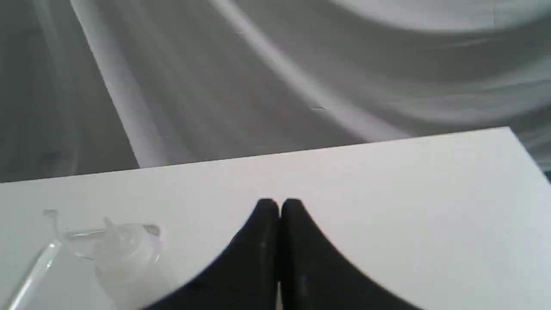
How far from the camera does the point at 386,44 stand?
1273 mm

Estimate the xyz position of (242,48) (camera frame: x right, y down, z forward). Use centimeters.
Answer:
(-10.8, -31.8, 126.0)

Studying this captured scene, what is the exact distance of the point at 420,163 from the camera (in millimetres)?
664

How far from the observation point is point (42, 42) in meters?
1.232

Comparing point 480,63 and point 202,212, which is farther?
point 480,63

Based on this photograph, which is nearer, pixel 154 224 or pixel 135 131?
pixel 154 224

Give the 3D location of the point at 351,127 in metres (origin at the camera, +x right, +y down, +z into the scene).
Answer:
(0.283, -0.069, 1.446)

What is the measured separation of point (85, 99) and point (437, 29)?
1.200 m

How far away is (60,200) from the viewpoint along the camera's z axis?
2.352ft

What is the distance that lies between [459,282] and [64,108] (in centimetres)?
134.3

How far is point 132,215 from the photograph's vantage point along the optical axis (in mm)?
662

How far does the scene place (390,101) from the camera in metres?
1.395

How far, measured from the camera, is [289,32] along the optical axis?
1239 millimetres

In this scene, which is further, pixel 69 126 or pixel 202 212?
pixel 69 126

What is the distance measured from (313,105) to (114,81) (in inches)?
27.15

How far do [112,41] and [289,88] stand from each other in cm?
59.3

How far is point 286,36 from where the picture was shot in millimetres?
1248

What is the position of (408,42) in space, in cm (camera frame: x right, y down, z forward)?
(43.5, -33.9, 127.0)

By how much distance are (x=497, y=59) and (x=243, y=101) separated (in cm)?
87.5

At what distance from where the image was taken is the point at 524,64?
4.315 ft

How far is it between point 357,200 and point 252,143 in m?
0.880
